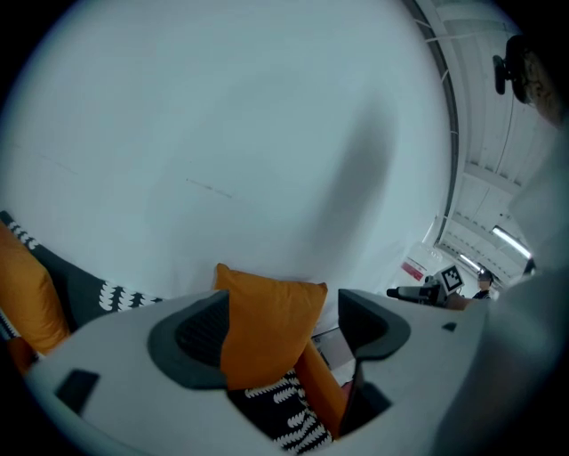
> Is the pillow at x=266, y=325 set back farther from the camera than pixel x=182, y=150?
yes
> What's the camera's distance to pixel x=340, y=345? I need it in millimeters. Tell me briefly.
The distance from the camera to pixel x=340, y=345 is 890 millimetres.
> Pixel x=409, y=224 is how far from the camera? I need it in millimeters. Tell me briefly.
The distance from the camera to pixel x=409, y=224 is 776 millimetres.
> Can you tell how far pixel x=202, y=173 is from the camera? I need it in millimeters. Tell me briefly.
The camera sees pixel x=202, y=173 at a depth of 225 millimetres.
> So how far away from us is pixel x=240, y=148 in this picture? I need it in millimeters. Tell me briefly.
In camera coordinates, pixel x=240, y=148 has a depth of 234 millimetres.
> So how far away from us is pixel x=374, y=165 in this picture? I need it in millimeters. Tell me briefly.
Pixel x=374, y=165 is at a depth of 392 millimetres.
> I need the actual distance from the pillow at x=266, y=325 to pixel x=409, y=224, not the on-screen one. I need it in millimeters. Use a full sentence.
In the real scene, the pillow at x=266, y=325 and pixel x=409, y=224 are separated by 1104 millimetres, point to point.
